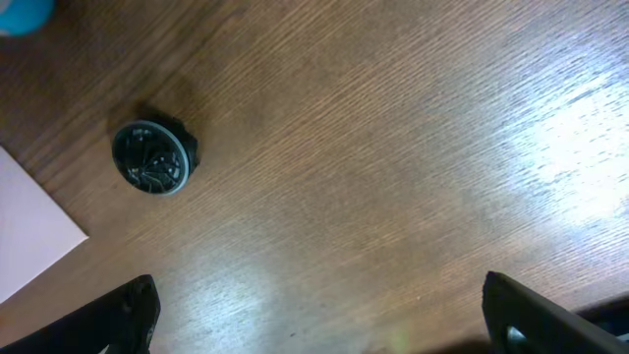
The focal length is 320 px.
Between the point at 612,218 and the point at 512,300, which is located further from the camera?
the point at 612,218

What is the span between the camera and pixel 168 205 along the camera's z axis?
9.82 inches

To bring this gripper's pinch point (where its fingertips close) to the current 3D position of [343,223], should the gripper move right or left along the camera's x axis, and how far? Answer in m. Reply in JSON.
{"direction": "right", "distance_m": 0.024}

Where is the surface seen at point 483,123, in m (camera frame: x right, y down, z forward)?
(0.105, -0.032, 0.195)

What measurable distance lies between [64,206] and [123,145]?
0.112 metres

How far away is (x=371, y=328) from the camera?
0.277 metres

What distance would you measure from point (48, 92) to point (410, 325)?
0.332 metres

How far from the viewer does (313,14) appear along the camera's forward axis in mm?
182

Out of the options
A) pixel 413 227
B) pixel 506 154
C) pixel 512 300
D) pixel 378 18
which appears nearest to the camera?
pixel 512 300

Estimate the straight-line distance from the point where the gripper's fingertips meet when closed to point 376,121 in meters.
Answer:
0.135

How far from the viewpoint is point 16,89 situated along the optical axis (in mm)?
225

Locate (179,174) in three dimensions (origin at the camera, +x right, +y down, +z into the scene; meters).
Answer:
(-0.088, -0.001, 0.211)

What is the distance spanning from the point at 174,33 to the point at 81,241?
7.95 inches

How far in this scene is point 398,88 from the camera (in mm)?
193

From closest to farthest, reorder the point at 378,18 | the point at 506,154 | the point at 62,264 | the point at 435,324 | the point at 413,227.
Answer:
the point at 378,18 → the point at 506,154 → the point at 413,227 → the point at 435,324 → the point at 62,264

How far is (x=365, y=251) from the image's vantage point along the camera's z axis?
245 millimetres

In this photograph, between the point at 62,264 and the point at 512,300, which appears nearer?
the point at 512,300

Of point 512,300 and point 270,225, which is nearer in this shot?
point 512,300

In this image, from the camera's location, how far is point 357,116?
0.203 metres

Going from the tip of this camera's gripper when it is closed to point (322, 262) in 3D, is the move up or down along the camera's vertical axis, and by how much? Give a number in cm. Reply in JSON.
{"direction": "down", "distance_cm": 3.4}

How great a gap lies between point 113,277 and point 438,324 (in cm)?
29.2

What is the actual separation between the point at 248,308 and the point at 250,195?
116 millimetres

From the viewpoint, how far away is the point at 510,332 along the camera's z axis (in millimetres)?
80

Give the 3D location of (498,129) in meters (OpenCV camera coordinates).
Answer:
(0.115, -0.029, 0.195)

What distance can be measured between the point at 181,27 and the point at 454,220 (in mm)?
221

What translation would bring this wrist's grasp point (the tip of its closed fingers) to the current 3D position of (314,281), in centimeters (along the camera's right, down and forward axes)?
(0.2, 5.2, 16.8)

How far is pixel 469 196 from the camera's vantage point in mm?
216
